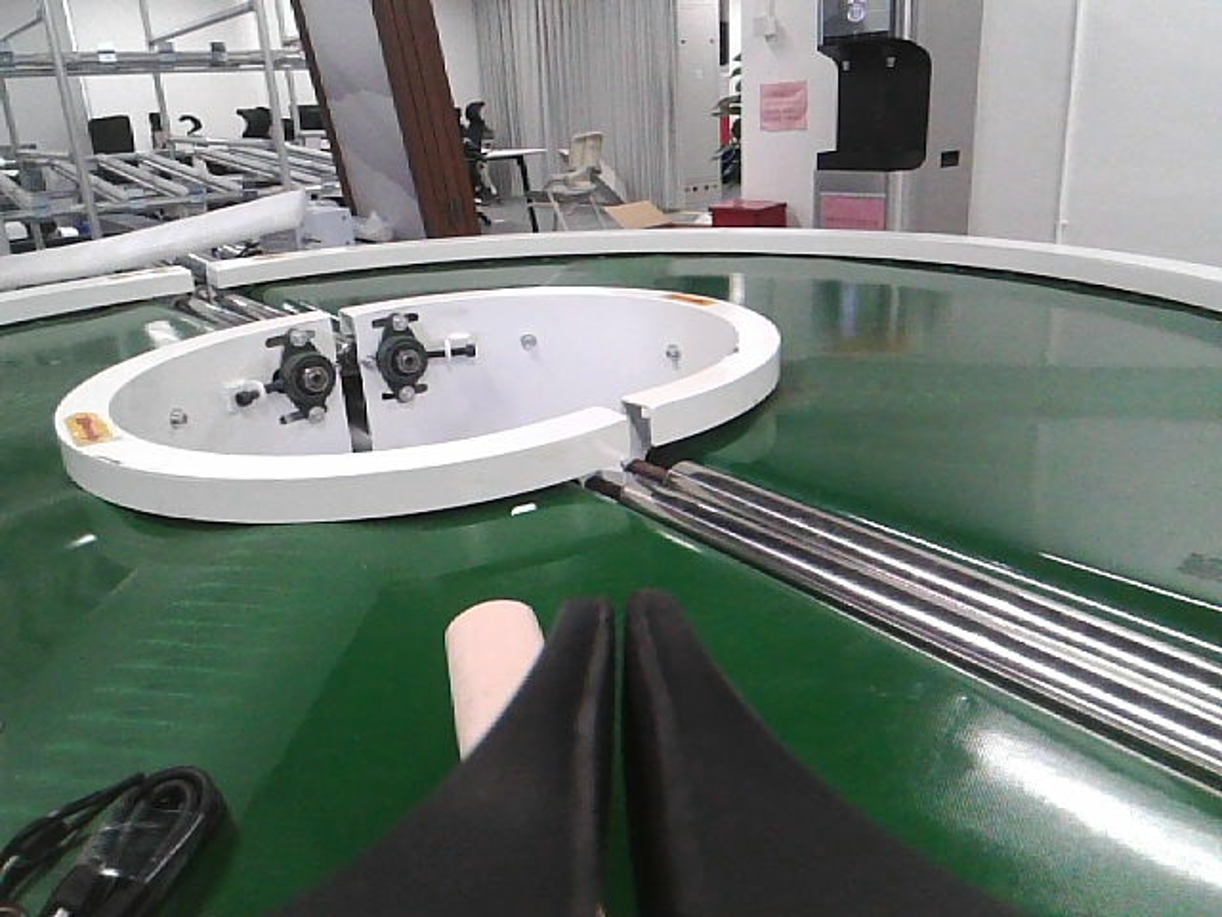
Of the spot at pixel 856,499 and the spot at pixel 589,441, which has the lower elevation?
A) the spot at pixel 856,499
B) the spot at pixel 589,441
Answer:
A
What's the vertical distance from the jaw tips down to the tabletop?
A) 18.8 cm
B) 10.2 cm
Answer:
A
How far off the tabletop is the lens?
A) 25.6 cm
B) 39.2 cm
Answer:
A
